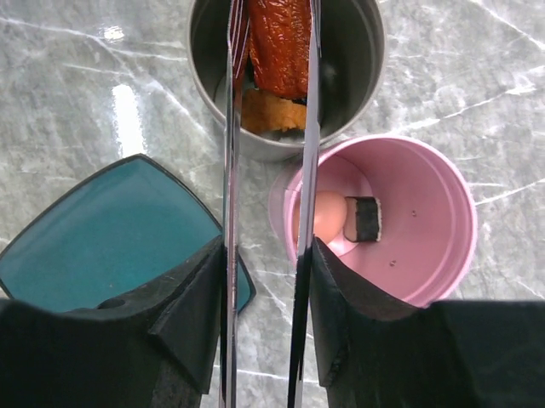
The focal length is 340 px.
- Tell me: point [334, 282] or point [454, 270], which is nearer the camera?
- For point [334, 282] versus point [454, 270], closer to the camera is point [334, 282].
- What distance separates point [242, 174] from the camera?
- Measured from the camera, point [242, 174] is 32.4 centimeters away.
- Of point [404, 264] and point [121, 210], which is a longer way from the camera?
- For point [404, 264] versus point [121, 210], the deeper object is point [121, 210].
- camera to point [406, 105] distance pls
- Point [406, 105] sits 33.5 centimeters from the camera.
- What is the distance between the camera and point [45, 60]?
- Point [45, 60] lies at roughly 30.2 centimeters from the camera.
